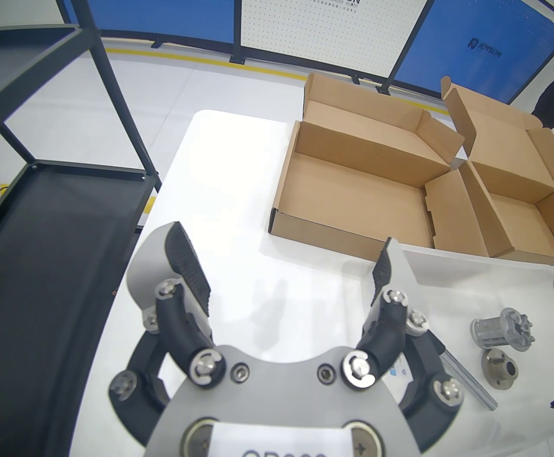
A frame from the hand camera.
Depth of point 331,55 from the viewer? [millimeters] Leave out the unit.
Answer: 1671
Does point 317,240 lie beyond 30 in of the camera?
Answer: no
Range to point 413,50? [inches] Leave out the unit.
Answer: 62.8
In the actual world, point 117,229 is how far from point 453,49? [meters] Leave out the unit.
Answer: 2.628
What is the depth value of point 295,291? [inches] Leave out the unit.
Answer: 11.4
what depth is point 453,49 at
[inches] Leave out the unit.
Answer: 60.6
